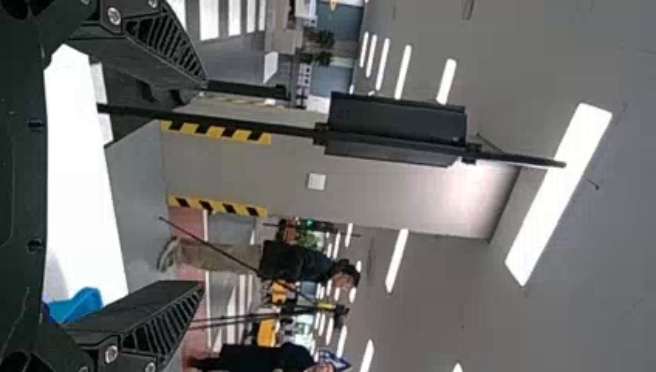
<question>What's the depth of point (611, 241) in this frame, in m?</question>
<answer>approximately 1.722 metres</answer>
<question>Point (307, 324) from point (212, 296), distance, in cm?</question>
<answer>approximately 504.2 centimetres</answer>
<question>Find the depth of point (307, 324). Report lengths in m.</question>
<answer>approximately 9.068 metres</answer>
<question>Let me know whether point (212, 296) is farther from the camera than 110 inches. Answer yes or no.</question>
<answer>yes</answer>
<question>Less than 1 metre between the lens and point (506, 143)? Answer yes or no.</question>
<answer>no</answer>
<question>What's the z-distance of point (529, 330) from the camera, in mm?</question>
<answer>approximately 2237 millimetres</answer>
